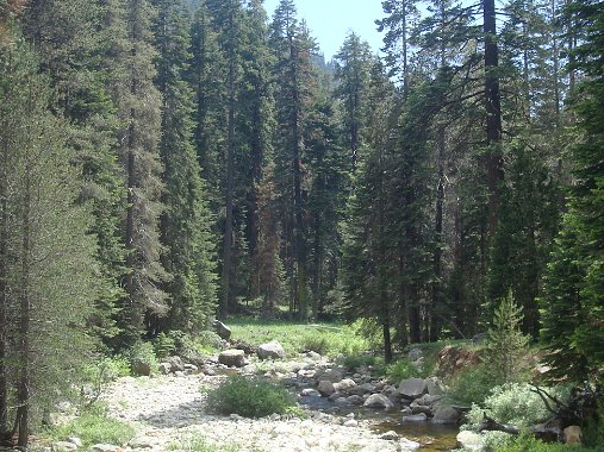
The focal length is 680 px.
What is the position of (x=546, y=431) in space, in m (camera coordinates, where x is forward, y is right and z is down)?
(11.36, 4.09, 3.43)

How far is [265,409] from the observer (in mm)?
18014

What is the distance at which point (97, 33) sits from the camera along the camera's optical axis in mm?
21923

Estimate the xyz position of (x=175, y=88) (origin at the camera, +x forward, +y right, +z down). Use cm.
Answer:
(3250, -603, -660)

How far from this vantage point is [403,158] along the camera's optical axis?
2475 centimetres

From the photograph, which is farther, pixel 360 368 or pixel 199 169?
pixel 199 169

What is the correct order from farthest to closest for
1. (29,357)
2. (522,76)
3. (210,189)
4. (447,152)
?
(210,189) → (447,152) → (522,76) → (29,357)

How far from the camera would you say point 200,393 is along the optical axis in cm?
2073

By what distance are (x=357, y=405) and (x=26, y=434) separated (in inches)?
380

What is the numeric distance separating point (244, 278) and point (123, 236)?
2106 centimetres

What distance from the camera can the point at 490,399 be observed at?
14.2m

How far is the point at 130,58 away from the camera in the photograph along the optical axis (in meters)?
25.3

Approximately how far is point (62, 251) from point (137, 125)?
13306 millimetres

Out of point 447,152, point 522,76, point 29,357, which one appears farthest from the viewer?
point 447,152

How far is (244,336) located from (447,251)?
11952mm

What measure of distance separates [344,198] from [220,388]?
89.3ft

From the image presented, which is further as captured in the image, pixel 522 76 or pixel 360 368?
pixel 360 368

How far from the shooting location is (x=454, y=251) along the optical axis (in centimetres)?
2866

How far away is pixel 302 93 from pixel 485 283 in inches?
1055

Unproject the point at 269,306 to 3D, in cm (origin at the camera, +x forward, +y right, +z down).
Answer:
(4491, -208, 524)

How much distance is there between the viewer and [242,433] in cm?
1563

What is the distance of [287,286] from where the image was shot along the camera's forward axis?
161 ft

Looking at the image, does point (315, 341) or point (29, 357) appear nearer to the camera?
point (29, 357)
